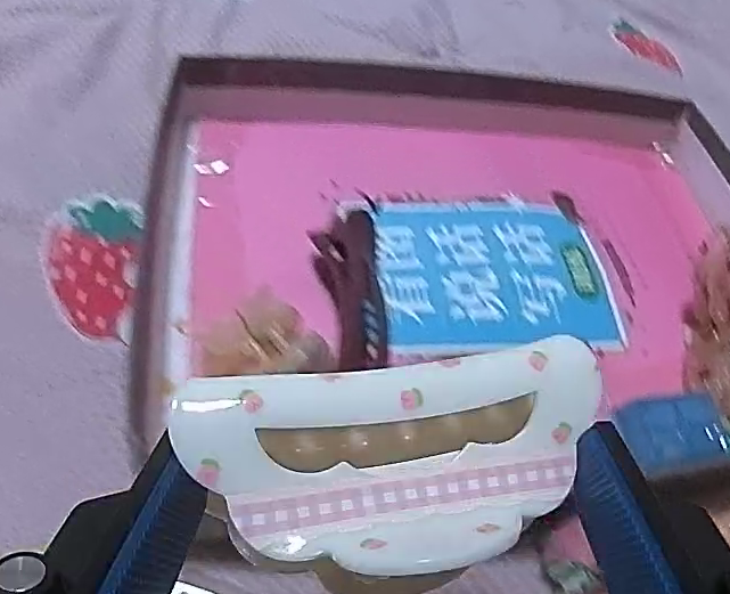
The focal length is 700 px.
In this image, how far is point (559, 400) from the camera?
4.84 inches

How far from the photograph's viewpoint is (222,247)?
29.9 centimetres

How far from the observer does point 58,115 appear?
321 millimetres

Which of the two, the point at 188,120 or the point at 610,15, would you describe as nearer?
the point at 188,120

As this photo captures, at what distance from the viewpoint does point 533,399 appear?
4.82 inches

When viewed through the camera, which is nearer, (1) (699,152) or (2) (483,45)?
(1) (699,152)

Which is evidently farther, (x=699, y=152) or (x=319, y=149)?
(x=699, y=152)

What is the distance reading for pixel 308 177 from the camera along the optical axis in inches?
13.17

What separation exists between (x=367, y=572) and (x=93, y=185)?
0.25 metres

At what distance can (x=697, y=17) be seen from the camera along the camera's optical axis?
0.55 metres

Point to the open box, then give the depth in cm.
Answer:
[634,195], 37.1 cm

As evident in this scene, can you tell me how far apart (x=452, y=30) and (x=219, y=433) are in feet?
1.30

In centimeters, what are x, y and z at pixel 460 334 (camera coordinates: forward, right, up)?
(28.9, 3.9, -1.6)

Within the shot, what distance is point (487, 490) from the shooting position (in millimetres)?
120

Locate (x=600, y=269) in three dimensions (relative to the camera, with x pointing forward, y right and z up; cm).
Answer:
(32.6, 11.4, 1.3)

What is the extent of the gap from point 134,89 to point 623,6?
1.335 ft

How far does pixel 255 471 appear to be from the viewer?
10.9 cm

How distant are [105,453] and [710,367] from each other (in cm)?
24.7
